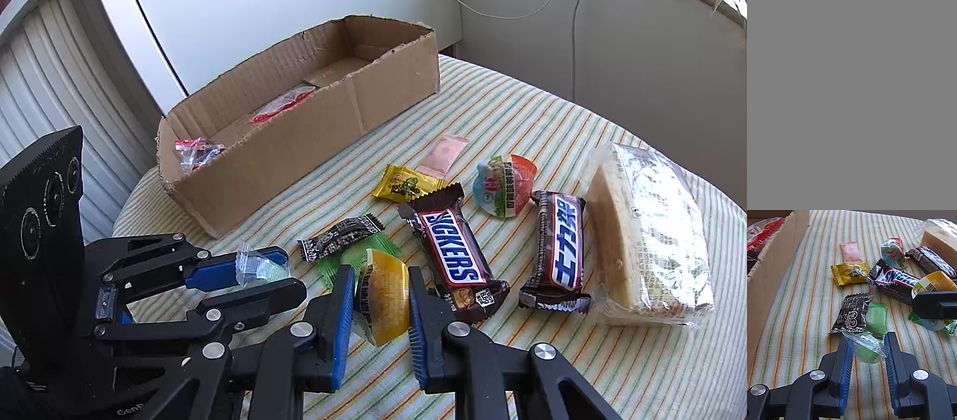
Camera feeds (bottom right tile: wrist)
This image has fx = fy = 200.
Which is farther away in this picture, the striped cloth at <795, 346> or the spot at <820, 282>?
The spot at <820, 282>, it's more distant.
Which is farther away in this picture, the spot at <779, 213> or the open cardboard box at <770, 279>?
The spot at <779, 213>, it's more distant.
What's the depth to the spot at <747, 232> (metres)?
About 0.133 metres.
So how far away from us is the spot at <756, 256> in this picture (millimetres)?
134 millimetres or so.
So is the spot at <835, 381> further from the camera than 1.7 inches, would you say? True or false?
True.
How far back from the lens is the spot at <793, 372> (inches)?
Somewhere near 5.1 inches.
